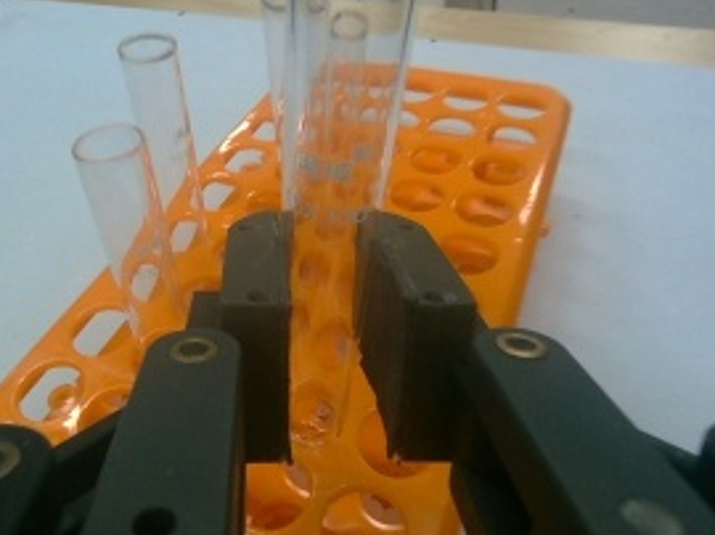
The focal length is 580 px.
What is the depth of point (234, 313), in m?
0.08
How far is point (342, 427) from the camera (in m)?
0.13
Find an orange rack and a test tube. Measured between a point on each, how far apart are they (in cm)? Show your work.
Orange rack: pixel (353, 523), depth ≈ 12.3 cm
Test tube: pixel (109, 152), depth ≈ 11.8 cm
Gap in the image plane ≈ 9.3 cm
Depth gap = 12.3 − 11.8 = 0.5 cm
Straight-line distance = √(gap in the image plane² + depth gap²) = √(9.3² + 0.5²) = 9.3 cm
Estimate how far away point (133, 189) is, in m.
0.12
